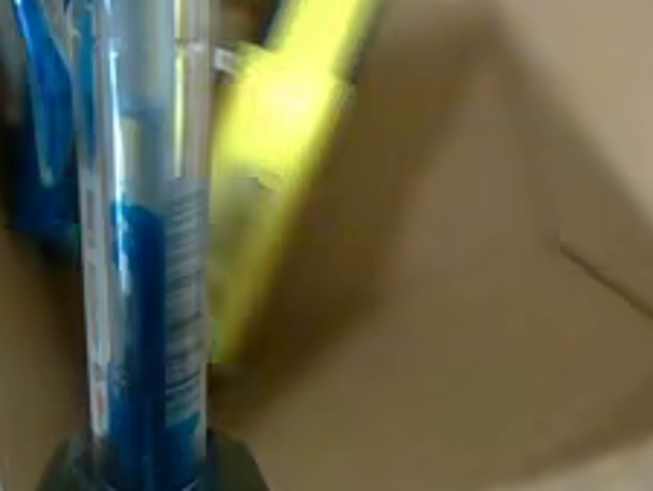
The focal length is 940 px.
[INFO] pixel column 602, row 350 distance from the yellow highlighter at column 297, row 82: 8.9 centimeters
[INFO] additional distance pixel column 433, row 94 beyond the yellow highlighter at column 297, row 82: 3.4 centimeters
[INFO] range to pixel column 454, row 196: 27.0 centimeters
